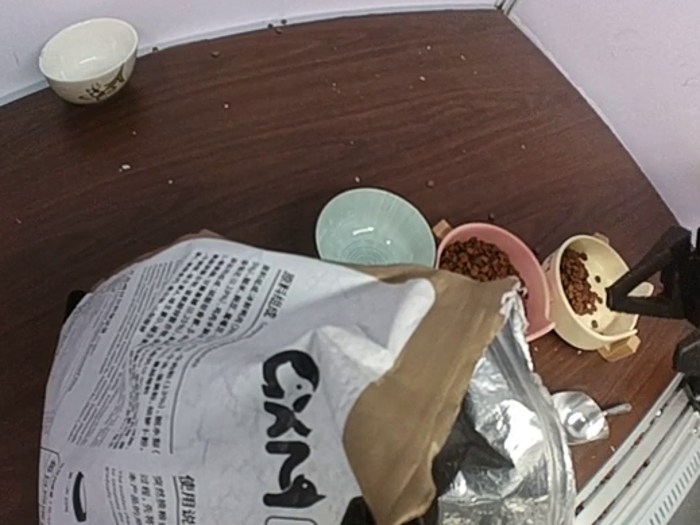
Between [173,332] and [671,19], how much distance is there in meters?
0.848

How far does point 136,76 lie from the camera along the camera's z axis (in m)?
0.495

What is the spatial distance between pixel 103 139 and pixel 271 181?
0.201m

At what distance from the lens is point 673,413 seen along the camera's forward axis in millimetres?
460

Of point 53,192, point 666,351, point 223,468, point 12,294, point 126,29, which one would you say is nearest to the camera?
point 223,468

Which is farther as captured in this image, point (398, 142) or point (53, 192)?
point (398, 142)

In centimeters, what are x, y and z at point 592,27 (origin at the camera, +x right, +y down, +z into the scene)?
(45.1, -45.2, 69.8)

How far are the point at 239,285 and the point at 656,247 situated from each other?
0.261 meters

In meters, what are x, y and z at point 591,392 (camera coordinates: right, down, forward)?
(0.270, 0.144, 0.446)

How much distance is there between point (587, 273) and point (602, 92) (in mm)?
476

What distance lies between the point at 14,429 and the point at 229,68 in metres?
0.472

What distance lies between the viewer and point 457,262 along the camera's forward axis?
429 millimetres

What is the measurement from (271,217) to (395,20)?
441mm

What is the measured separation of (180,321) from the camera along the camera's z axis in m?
0.173

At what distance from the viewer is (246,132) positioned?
1.608 feet

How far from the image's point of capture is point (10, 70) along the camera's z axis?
16.88 inches

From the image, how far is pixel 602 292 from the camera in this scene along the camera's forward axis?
0.480 meters

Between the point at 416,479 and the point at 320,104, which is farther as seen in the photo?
the point at 320,104

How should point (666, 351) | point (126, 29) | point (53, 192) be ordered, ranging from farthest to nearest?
1. point (666, 351)
2. point (126, 29)
3. point (53, 192)

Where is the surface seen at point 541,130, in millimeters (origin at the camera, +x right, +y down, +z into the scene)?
(288, -204, 629)

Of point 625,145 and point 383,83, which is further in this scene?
point 625,145

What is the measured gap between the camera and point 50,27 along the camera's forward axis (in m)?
0.420

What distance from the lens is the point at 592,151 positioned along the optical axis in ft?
2.118
